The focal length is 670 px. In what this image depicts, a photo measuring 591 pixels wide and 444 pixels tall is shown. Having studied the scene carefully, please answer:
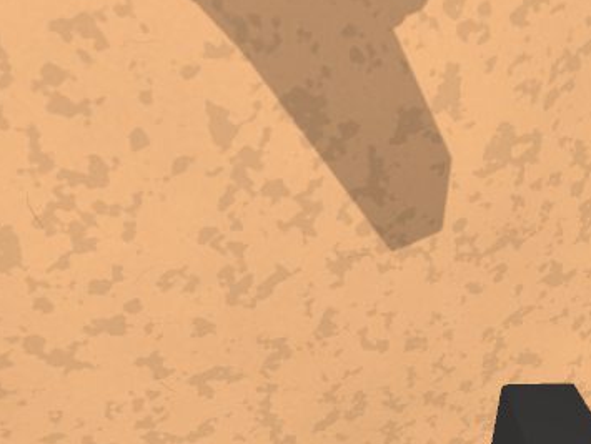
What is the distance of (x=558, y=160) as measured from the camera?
100 millimetres

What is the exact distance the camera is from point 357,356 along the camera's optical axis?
0.106 metres

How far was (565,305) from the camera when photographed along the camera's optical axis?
11.7cm

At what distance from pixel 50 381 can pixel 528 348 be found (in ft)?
0.266

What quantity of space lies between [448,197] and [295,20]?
35 millimetres

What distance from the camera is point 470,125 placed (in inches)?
3.60

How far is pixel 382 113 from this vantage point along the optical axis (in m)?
0.086

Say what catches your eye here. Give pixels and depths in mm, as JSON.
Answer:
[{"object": "box", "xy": [298, 236], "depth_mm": 91}]

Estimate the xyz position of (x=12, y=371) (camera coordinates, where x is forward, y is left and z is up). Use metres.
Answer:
(0.087, 0.037, -0.020)

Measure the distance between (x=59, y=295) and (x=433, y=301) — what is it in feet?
0.185

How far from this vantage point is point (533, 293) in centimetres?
11.2

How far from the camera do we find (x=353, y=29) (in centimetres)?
7.9

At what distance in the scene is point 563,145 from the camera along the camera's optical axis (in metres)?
0.099

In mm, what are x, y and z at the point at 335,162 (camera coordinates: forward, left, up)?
(87, -5, 8)
